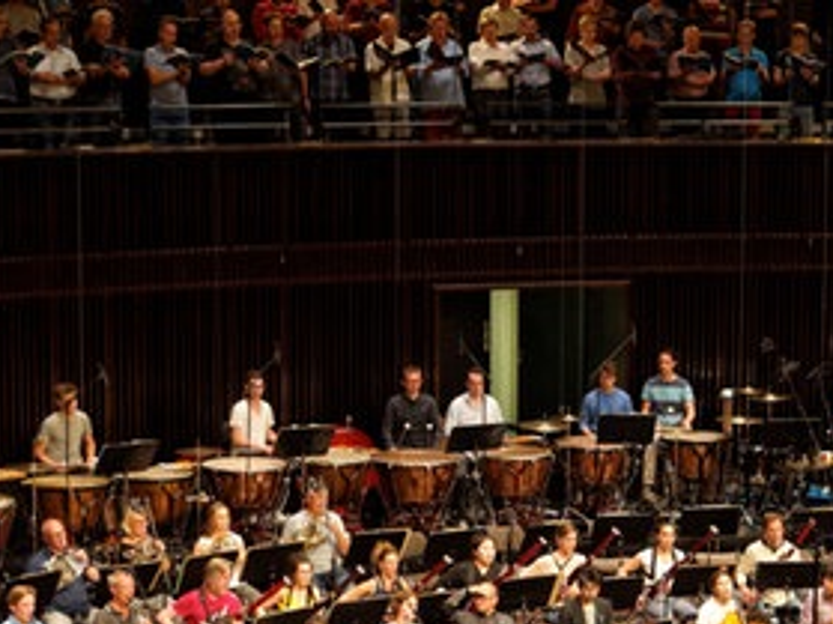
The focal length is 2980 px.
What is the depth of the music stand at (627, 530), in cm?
1690.6
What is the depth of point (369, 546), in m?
16.30
